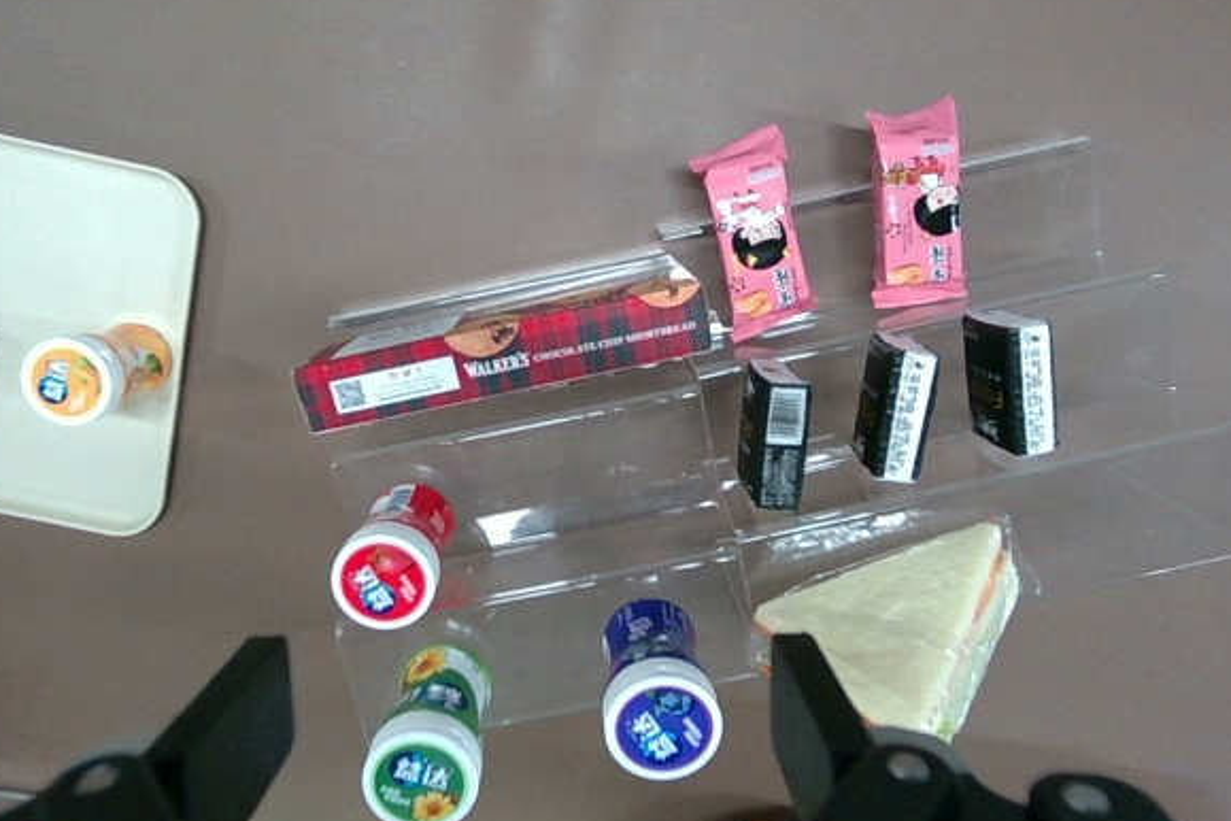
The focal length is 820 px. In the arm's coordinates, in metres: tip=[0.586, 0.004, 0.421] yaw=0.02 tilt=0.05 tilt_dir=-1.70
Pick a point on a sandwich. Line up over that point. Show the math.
Sandwich: at (898, 622)
Where the gripper would land: (578, 357)
Offset right in the image ≈ 0.158 m
Offset up in the image ≈ -0.122 m
Image right, in the arm's axes = (cos(yaw), sin(yaw)) = (cos(0.02), sin(0.02)) = (1.000, 0.020)
Image up, in the arm's axes = (-sin(yaw), cos(yaw)) = (-0.020, 1.000)
Move = offset right × image right + offset up × image up = 0.158 × (1.000, 0.020) + (-0.122) × (-0.020, 1.000) = (0.160, -0.119) m
Goal = tip + move = (0.586, 0.004) + (0.160, -0.119) = (0.746, -0.115) m
Distance to move = √(0.160² + (-0.119)²) = 0.199 m
Lined up before the move (within 0.02 m)? 0.199 ≥ 0.02, so no
